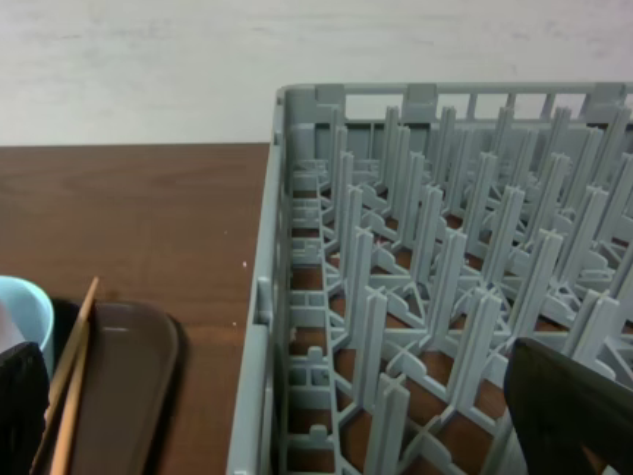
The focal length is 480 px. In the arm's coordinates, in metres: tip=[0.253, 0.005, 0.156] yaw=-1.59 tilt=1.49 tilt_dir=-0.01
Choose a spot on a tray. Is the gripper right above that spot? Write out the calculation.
Tray: at (589, 270)
Going straight down, the gripper lands: below the picture
Gap right in the picture ≈ 0.234 m
Gap up in the picture ≈ 0.223 m
Picture right, in the arm's axes = (cos(yaw), sin(yaw)) = (cos(-1.59), sin(-1.59)) = (-0.019, -1.000)
Picture up, in the arm's axes = (-sin(yaw), cos(yaw)) = (1.000, -0.019)
Move = gap right · picture right + gap up · picture up = 0.234 · (-0.019, -1.000) + 0.223 · (1.000, -0.019) = (0.219, -0.238) m
Goal = tip + move = (0.253, 0.005) + (0.219, -0.238) = (0.472, -0.233) m
Distance to move = √(0.219² + (-0.238)²) = 0.323 m
Lined up (within 0.02 m)? 0.323 ≥ 0.02, so no
